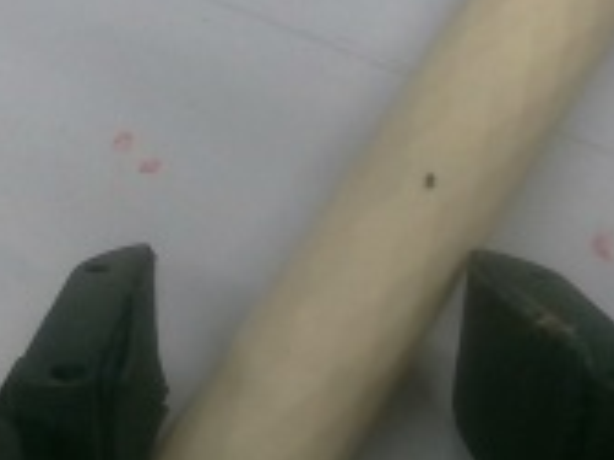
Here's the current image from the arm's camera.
(1) Depth comparison between the surface at x=229, y=149 and the surface at x=314, y=344: which is farther?
Solution: The surface at x=229, y=149.
(2) Nearer to camera: the surface at x=112, y=237, or the surface at x=523, y=274?
Solution: The surface at x=523, y=274.
(3) Can you tell if the surface at x=303, y=241 is more than 6 cm away from the camera?
Solution: Yes.
